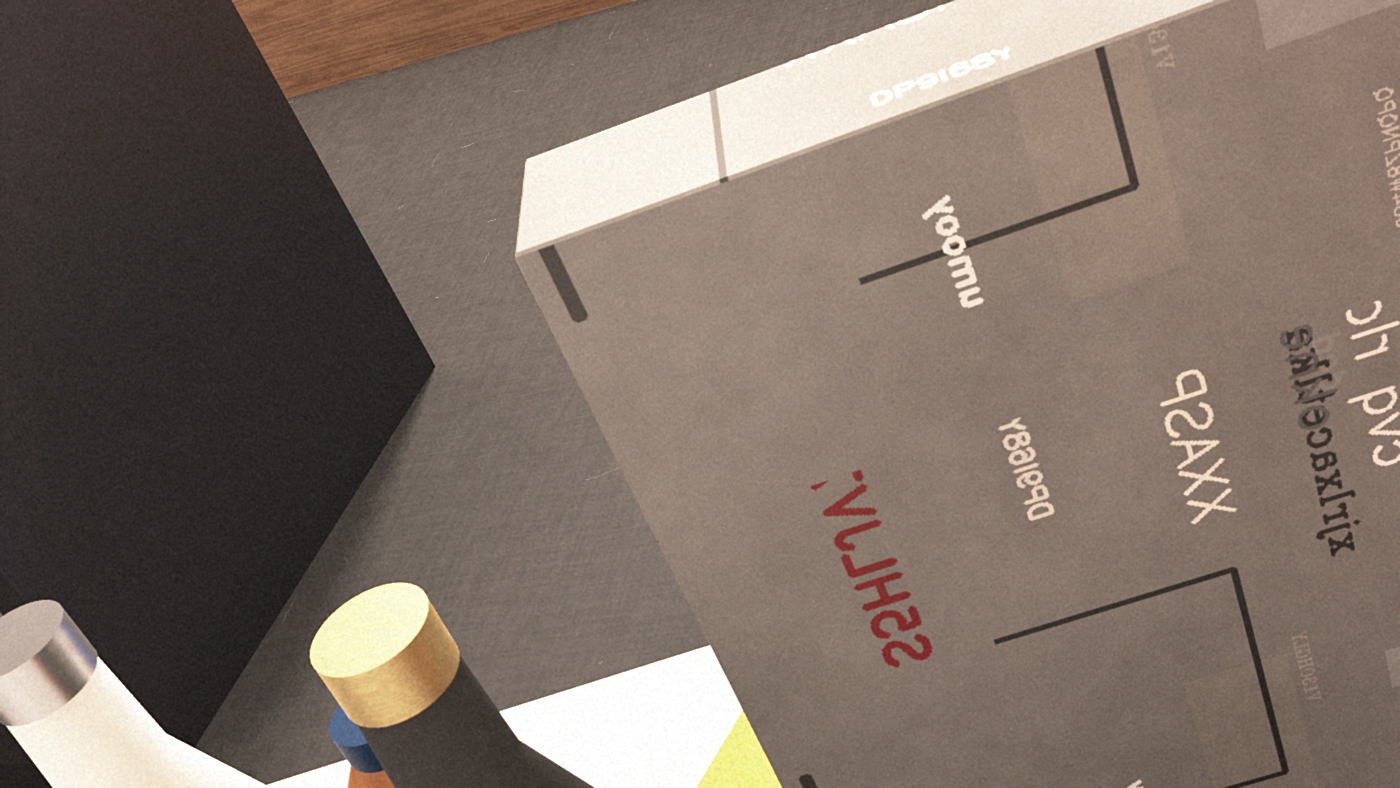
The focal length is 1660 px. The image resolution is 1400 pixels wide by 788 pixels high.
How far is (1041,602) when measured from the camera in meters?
0.429

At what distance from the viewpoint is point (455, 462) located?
891mm

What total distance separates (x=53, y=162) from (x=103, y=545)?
0.172 metres

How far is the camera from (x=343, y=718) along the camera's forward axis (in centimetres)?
54.7

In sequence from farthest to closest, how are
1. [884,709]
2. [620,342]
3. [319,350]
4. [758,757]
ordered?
[319,350] > [758,757] > [884,709] > [620,342]

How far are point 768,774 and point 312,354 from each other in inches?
16.20

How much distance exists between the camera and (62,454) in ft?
2.368

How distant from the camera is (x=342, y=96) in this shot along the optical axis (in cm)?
146.0

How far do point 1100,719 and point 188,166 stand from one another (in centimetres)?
55.1

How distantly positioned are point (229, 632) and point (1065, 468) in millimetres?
517

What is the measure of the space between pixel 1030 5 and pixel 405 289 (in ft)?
2.514

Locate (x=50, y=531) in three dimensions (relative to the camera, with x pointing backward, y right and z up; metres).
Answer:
(-0.711, -0.279, -0.059)

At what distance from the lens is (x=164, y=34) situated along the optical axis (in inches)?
31.99

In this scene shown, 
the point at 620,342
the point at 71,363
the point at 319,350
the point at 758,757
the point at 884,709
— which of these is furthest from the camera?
the point at 319,350

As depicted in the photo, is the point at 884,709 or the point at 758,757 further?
the point at 758,757

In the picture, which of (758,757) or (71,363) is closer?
(758,757)

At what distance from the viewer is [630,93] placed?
1221 millimetres

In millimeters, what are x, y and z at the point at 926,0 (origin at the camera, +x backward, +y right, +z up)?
(-1159, 159, 275)

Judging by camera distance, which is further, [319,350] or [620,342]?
[319,350]

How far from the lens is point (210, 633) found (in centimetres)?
79.0

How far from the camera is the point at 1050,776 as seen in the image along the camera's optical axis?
464 millimetres

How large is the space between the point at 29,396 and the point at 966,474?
1.529 feet

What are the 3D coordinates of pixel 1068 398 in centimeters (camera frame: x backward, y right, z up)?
(-39.4, 8.8, -0.1)
